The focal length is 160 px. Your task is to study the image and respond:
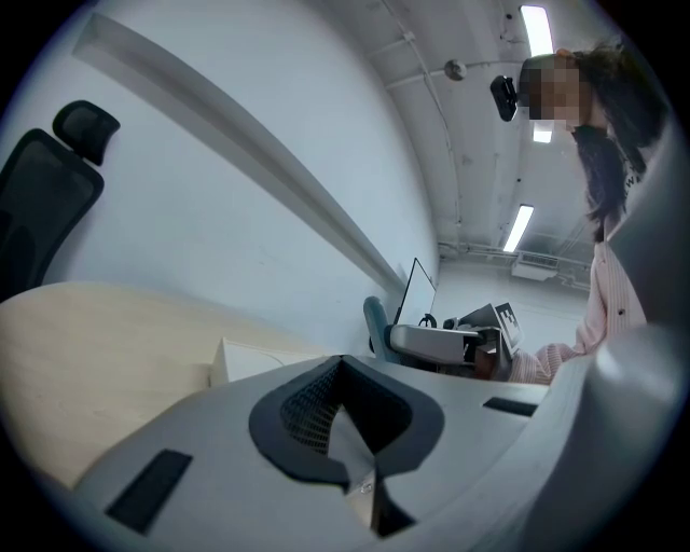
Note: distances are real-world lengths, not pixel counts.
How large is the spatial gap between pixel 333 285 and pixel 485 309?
3.400 ft

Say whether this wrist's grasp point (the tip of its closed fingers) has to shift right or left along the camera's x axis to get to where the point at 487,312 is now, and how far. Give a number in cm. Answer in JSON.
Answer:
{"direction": "right", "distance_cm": 15.6}

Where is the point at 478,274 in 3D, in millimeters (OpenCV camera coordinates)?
(3033, 37, 3047)

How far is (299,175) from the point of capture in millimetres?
728

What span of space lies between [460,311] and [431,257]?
1.40 meters

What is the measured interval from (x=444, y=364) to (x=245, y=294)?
2.633 feet

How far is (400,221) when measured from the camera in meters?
1.52

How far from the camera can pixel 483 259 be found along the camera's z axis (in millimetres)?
3030

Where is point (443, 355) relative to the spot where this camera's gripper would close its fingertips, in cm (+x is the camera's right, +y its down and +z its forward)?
(7.6, 1.6, 0.5)

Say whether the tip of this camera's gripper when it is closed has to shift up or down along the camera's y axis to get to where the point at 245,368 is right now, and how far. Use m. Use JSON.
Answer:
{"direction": "down", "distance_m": 0.085}

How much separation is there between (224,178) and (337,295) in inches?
39.10

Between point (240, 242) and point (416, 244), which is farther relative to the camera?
point (416, 244)

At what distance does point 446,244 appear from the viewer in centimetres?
304.8

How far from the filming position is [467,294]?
301.4 cm

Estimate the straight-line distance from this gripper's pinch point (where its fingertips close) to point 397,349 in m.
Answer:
0.04

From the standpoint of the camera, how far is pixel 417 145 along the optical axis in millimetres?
1611

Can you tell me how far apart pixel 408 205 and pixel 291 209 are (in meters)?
1.33

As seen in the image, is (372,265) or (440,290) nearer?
(372,265)

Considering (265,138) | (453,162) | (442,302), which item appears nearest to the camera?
(265,138)

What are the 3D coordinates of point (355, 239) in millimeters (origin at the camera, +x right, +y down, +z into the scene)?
(93, -251, 1220)

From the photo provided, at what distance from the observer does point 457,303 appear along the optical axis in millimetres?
3054

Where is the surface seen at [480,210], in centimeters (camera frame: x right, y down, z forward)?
(229.5, -103.9, 215.3)

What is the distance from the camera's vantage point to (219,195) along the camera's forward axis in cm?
54.2

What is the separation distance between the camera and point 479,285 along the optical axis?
9.695 feet

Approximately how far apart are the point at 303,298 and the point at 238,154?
825 millimetres

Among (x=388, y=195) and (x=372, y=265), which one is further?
(x=372, y=265)

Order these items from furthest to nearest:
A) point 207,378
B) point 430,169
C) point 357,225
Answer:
1. point 430,169
2. point 357,225
3. point 207,378
